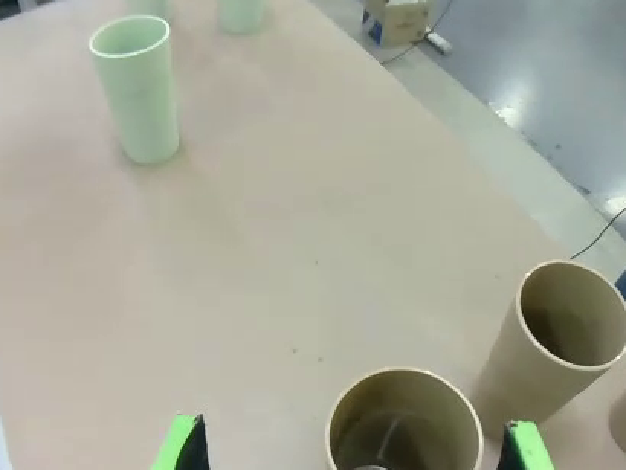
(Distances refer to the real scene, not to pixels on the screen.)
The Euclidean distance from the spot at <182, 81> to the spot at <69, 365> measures 44.9 centimeters.
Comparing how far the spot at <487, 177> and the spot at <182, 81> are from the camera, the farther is the spot at <182, 81>.
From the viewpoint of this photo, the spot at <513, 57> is 255.1 centimeters away.
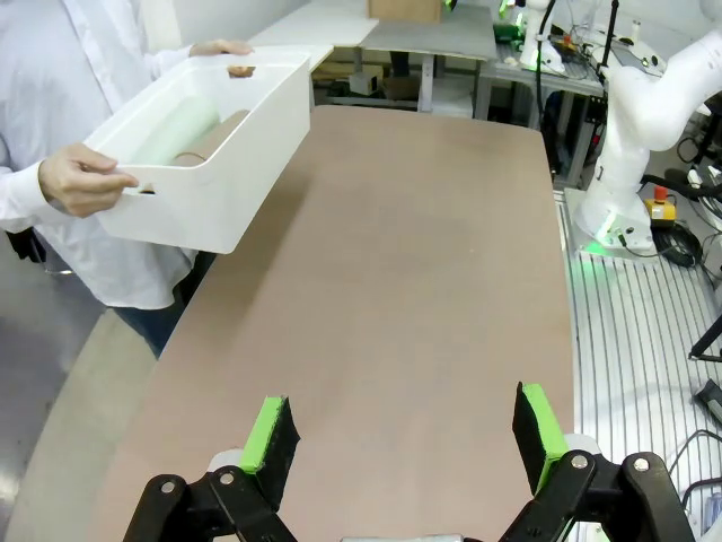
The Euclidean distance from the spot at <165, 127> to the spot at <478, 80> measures 169.1 centimeters.
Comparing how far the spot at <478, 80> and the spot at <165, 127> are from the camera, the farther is the spot at <478, 80>.
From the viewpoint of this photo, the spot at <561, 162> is 208.6 centimeters away.
